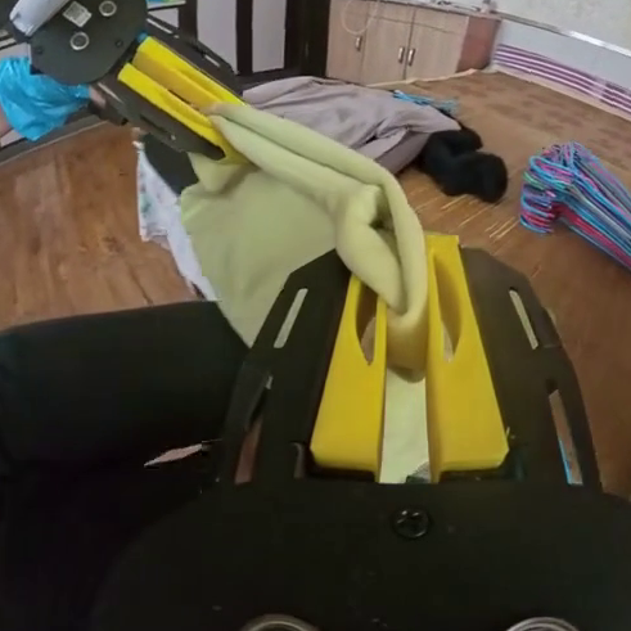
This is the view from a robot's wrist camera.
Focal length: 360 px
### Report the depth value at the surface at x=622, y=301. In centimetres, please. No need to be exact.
50 centimetres

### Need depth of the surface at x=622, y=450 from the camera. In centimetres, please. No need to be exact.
34 centimetres

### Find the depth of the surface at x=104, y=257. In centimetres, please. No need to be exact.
154 centimetres

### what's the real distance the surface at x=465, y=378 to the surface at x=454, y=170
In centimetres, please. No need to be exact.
76 centimetres

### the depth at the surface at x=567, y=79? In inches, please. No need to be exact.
58 inches

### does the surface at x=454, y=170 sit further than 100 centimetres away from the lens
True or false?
False

